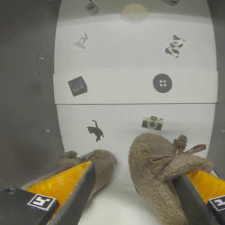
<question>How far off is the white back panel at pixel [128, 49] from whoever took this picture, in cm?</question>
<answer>26.2 centimetres</answer>
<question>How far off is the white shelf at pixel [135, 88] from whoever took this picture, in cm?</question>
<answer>27.6 centimetres</answer>
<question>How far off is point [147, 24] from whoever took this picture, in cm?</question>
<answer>24.3 centimetres</answer>
